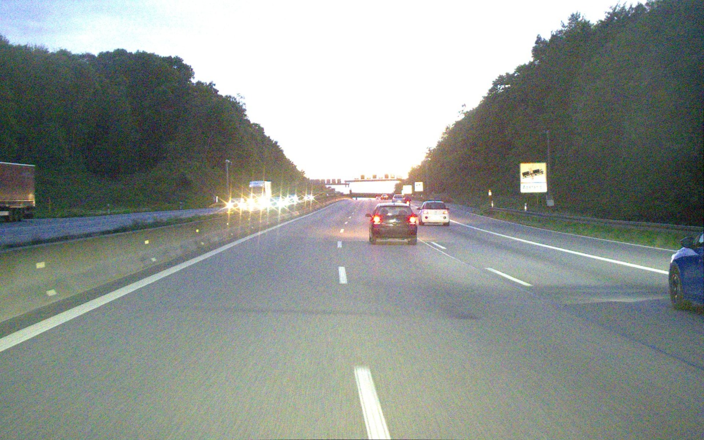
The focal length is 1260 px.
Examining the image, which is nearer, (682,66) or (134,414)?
(134,414)

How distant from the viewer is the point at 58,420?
863 centimetres

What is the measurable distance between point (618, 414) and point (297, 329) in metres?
6.32

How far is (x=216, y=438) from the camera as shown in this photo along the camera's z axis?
810 cm

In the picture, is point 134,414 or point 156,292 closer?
point 134,414

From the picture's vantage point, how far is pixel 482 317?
55.0 feet

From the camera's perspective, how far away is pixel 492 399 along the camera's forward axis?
983 centimetres

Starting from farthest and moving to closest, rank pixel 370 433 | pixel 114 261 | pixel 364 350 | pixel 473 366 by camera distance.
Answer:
pixel 114 261
pixel 364 350
pixel 473 366
pixel 370 433

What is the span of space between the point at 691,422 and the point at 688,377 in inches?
97.2

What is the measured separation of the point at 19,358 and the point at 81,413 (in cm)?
316

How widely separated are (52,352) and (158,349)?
1075mm

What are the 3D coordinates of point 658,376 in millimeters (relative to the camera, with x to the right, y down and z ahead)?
(2785, 1442, 11336)

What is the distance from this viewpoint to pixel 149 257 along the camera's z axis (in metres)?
26.9

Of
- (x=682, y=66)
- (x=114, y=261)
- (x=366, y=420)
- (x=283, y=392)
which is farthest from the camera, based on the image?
(x=682, y=66)

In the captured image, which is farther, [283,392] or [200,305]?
[200,305]

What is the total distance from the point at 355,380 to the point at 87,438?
10.7 ft

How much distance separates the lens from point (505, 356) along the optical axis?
12.7m

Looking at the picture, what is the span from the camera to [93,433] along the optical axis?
8.26 metres

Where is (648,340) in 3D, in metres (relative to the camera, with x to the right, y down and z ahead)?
(3.39, 1.41, 14.27)

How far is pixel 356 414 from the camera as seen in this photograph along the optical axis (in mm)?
9065

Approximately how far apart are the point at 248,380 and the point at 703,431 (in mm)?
3900

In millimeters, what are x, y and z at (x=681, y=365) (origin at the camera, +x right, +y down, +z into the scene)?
(3214, 1440, 12155)

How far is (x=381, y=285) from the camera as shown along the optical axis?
2295 centimetres
